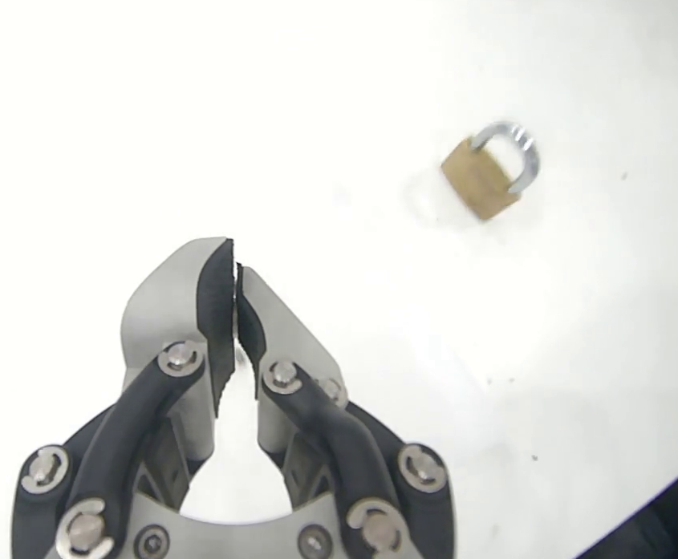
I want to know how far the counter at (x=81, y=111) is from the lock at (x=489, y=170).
27 centimetres
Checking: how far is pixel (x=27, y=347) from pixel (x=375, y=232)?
23 centimetres
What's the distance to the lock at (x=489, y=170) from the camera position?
23 centimetres
